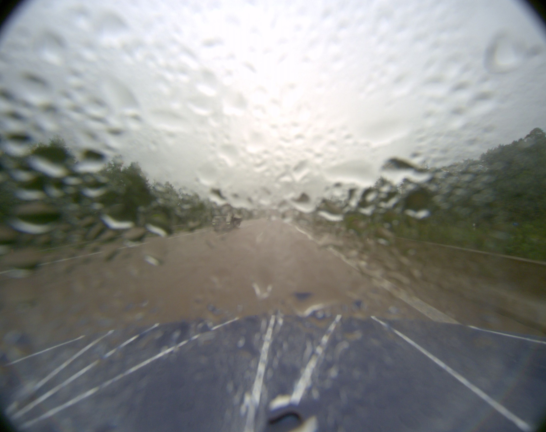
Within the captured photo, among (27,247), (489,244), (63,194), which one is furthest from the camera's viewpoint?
(63,194)

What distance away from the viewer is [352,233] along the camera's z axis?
886cm

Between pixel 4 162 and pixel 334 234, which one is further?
pixel 4 162

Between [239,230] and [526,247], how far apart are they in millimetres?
22189

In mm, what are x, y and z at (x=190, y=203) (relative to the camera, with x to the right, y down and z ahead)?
(-26251, -3952, 62142)

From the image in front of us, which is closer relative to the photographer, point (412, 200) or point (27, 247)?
point (27, 247)

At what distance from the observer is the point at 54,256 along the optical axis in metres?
10.1

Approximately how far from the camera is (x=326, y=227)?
13.5m

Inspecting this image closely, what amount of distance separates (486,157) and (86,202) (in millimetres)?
92924

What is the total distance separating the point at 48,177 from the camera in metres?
24.0

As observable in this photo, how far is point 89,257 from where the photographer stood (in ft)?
29.5

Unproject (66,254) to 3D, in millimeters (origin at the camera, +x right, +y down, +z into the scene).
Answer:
(-10971, 2040, 10338)

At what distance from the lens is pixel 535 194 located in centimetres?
3383

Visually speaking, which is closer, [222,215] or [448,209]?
[222,215]

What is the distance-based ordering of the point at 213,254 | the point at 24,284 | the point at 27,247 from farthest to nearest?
the point at 27,247, the point at 213,254, the point at 24,284

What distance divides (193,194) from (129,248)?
5556cm

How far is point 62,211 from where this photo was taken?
24.1 meters

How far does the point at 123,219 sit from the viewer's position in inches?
1343

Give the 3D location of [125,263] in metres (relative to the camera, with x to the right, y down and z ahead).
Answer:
(-5.79, 1.86, 7.59)

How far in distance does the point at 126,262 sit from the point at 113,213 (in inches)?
1279

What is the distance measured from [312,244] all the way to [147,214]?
41.2 metres

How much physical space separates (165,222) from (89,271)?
136 feet

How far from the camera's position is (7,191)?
17.0 metres
